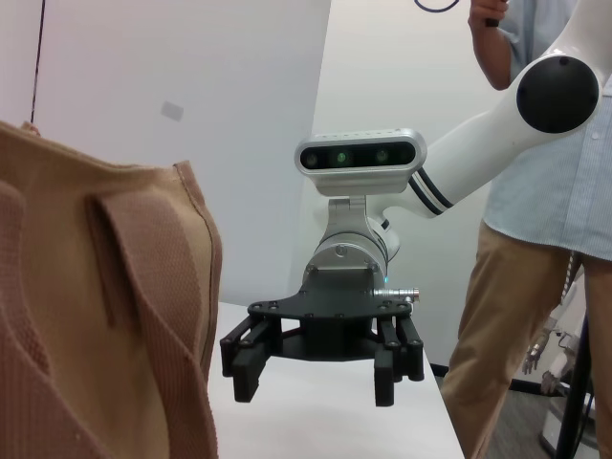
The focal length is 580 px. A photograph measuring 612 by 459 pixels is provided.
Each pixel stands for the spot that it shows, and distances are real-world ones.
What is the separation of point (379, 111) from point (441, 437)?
5.482 ft

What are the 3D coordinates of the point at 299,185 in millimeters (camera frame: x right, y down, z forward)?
(0, -71, 892)

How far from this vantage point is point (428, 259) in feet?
7.334

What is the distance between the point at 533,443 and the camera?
6.392 feet

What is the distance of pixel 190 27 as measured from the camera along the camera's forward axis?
87.1cm

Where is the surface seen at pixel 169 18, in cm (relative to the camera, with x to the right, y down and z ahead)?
(-19.3, -31.8, 87.2)

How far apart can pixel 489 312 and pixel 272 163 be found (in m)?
0.554

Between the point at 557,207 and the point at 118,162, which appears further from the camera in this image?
the point at 557,207

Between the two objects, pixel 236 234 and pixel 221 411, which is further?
pixel 236 234

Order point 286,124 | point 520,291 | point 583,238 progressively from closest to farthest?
point 286,124 → point 583,238 → point 520,291

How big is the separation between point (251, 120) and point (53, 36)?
1.071 feet

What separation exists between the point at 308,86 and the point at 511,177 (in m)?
0.459

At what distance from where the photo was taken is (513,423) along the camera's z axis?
6.837ft

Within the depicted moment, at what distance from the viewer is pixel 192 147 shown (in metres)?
0.896

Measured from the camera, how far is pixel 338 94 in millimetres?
2101

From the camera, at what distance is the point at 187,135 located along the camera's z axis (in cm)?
89.4

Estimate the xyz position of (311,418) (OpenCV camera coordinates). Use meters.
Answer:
(0.011, 0.180, 0.564)

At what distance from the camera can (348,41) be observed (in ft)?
6.798

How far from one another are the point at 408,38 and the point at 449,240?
0.755m

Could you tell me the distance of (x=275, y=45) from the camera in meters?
0.865

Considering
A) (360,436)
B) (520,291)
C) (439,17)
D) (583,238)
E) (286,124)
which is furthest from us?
(439,17)

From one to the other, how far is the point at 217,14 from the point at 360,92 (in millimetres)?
1289
